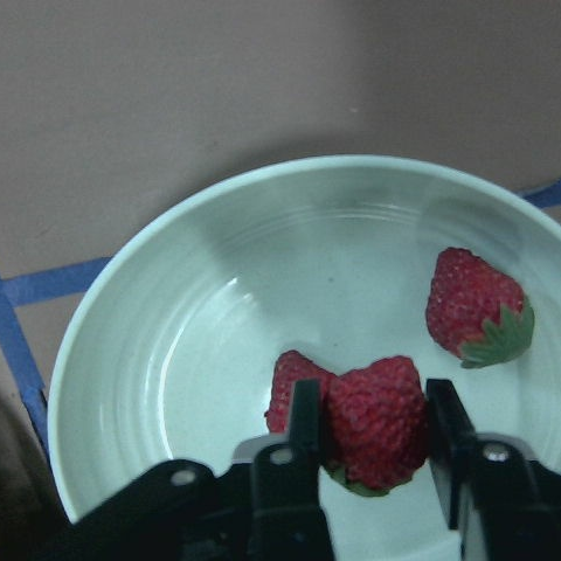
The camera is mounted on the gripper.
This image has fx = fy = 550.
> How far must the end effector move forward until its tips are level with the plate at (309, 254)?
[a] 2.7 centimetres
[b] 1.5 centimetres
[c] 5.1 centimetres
[a]
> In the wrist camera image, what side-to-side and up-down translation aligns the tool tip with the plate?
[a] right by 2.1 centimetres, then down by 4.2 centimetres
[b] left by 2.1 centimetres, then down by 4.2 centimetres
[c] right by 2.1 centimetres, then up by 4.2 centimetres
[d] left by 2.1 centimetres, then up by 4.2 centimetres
[d]
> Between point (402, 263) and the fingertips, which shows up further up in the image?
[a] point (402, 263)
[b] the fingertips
[a]
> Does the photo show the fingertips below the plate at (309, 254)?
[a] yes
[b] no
[a]
